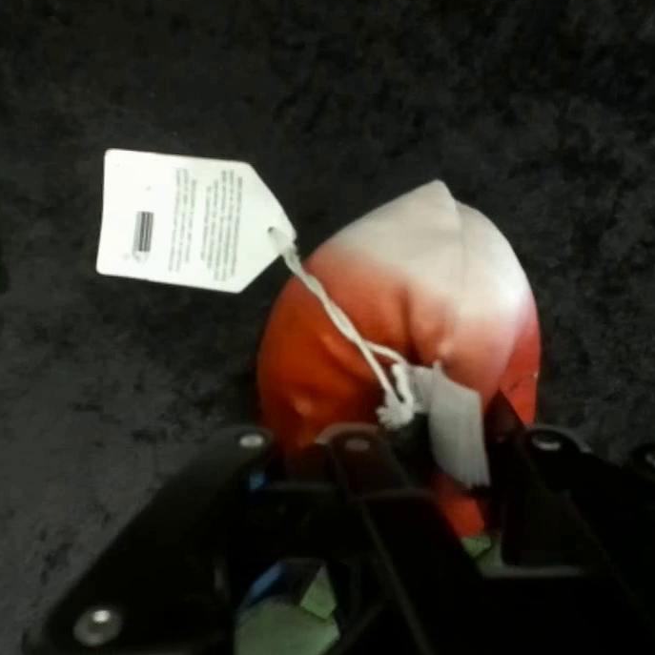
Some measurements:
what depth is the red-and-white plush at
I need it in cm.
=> 14.4 centimeters.
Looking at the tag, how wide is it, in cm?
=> 3.2 centimeters.
